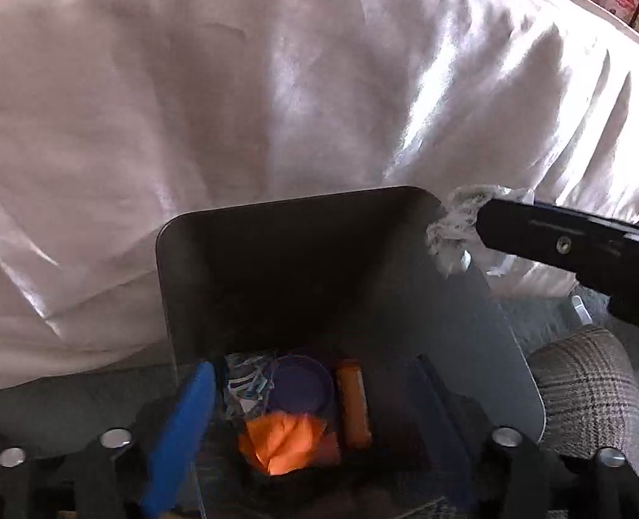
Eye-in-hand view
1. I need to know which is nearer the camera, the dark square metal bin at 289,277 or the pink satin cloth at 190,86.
the pink satin cloth
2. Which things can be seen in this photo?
Dark bin, shiny pink cloth, purple-blue round item, crumpled orange item, orange-brown cylinder, clear crinkled plastic, plaid fabric, gripper parts
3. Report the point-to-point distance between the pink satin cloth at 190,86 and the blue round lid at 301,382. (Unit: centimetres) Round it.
approximately 31 centimetres
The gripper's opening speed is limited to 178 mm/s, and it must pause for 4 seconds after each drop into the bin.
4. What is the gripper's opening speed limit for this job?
The opening speed limit is 178 mm/s.
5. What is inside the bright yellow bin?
The bin is dark grey or black, not yellow.
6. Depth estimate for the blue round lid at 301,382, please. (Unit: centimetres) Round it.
approximately 37 centimetres
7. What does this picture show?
A gripper is over a dark open bin holding a few small items, next to a shiny pale pink cloth.
